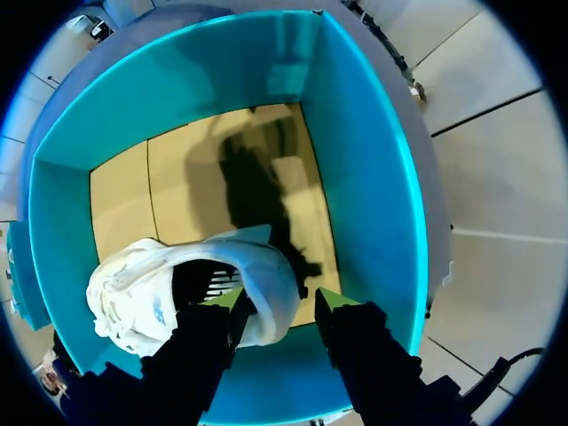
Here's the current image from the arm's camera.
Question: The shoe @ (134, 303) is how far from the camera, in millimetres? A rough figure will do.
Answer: 102 mm

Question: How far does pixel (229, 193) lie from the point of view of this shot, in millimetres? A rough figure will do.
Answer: 205 mm

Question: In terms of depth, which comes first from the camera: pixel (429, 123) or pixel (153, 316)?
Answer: pixel (153, 316)

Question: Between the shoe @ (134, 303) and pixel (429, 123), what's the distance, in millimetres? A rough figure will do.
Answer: 1445 mm

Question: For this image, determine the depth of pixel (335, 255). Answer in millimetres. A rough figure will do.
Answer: 215 mm

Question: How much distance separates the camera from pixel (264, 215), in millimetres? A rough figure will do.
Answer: 208 mm

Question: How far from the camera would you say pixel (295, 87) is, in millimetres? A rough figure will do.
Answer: 178 mm

